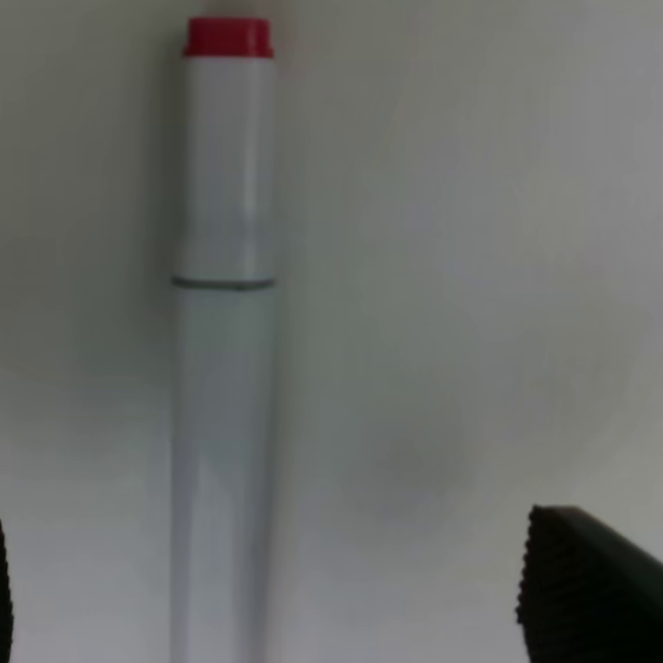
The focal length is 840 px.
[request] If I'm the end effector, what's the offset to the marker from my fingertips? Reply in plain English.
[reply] 0.5 centimetres to the left, 3.4 centimetres up and 2.2 centimetres forward, relative to the hand.
